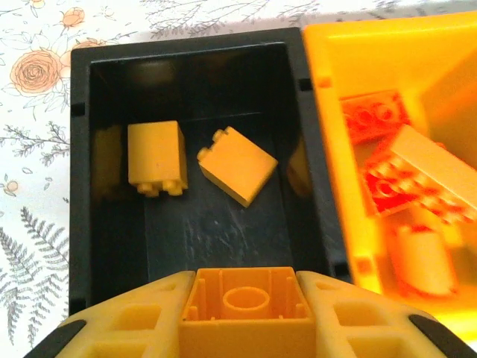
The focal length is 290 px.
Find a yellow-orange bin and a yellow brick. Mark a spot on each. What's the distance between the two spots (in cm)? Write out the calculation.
Yellow-orange bin: pixel (422, 57), depth ≈ 17.5 cm
Yellow brick: pixel (234, 163), depth ≈ 18.0 cm
Gap in the image plane ≈ 13.1 cm
Depth gap = 18.0 - 17.5 = 0.5 cm
Total distance = sqrt(gap in the image plane^2 + depth gap^2) = sqrt(13.1^2 + 0.5^2) = 13.1 cm
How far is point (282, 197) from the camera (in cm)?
20.6
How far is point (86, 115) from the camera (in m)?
0.138
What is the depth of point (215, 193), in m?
0.208
